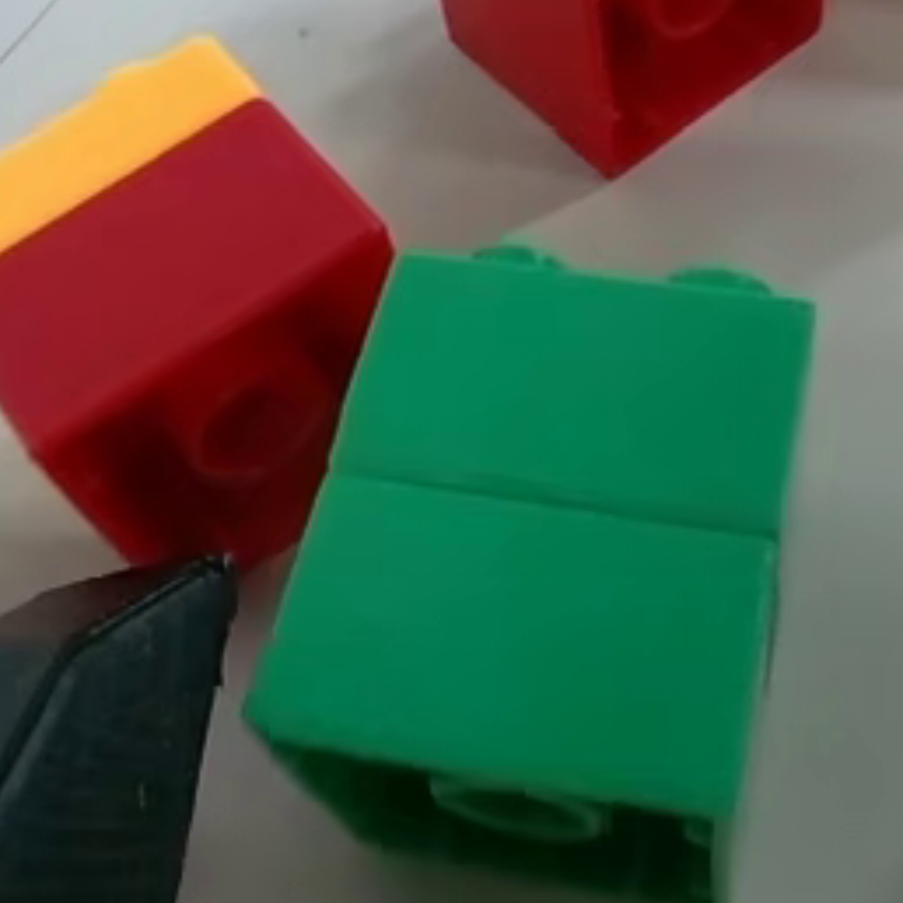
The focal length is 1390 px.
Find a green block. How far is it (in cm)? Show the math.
Pixel: (516, 379)
Edges: (367, 346), (800, 414)
Size in pixels = sqrt((800 - 367)^2 + (414 - 346)^2) = 438 px
Actual size: about 3.2 cm
Distance = focal length * actual size / size in pixels = 1390 * 3.2 / 438 = 10.2 cm
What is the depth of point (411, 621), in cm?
9.2
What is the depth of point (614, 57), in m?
0.137
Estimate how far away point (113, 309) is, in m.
0.108
